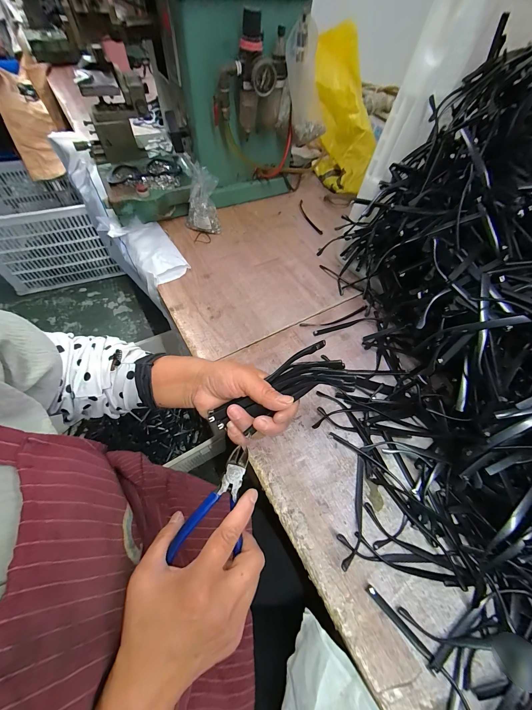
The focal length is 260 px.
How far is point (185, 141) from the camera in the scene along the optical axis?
582mm

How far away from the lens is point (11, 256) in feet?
4.038

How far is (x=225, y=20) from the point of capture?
0.401 m

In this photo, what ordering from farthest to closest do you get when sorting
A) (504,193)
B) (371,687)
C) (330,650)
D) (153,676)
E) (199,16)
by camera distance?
(199,16)
(504,193)
(330,650)
(371,687)
(153,676)

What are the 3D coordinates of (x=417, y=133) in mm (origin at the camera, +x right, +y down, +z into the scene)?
(222, -323, 387)

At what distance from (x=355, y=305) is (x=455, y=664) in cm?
46.9

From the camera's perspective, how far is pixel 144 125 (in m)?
0.843

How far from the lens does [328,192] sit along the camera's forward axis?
0.702 meters

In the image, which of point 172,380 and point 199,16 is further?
point 199,16

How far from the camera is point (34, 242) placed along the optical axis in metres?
1.211

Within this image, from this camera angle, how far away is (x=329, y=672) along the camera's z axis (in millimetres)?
285

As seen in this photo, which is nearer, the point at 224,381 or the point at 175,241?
the point at 224,381

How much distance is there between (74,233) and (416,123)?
1422 millimetres

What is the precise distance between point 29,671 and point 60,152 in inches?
42.72

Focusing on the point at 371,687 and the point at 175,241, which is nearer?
the point at 371,687

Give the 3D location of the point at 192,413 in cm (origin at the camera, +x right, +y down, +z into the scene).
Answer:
(-29.8, 23.5, 106.9)

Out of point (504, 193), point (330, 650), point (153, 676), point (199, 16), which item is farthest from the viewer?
point (199, 16)

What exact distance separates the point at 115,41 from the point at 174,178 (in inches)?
9.24

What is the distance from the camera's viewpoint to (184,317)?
464 mm

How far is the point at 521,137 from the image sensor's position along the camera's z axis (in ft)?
1.071

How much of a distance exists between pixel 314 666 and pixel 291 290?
0.521 meters

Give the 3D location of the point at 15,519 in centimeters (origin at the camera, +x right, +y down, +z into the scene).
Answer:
(-16.2, 10.6, 17.1)

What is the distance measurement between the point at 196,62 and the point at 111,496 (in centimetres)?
67.1
